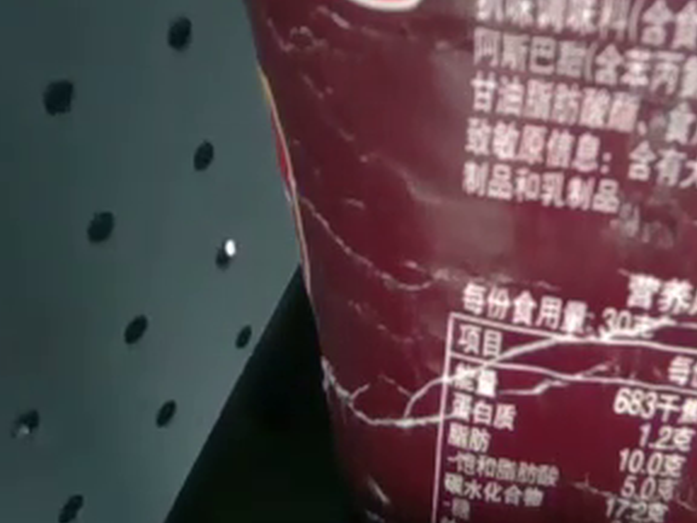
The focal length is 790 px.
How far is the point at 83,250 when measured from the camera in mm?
133

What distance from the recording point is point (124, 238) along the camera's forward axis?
0.140 m

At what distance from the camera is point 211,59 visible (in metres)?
0.141

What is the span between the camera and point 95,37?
11.9 centimetres

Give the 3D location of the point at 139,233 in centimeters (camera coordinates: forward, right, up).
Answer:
(14.2, -3.6, 0.5)

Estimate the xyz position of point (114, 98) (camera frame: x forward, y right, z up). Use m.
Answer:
(0.126, -0.036, 0.025)

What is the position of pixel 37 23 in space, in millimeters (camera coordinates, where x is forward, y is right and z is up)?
(111, -41, 32)

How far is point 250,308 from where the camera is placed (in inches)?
7.04

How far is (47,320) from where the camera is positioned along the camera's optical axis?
132 millimetres

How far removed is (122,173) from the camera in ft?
0.438

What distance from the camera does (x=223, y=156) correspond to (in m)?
0.153

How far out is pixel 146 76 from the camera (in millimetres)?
130
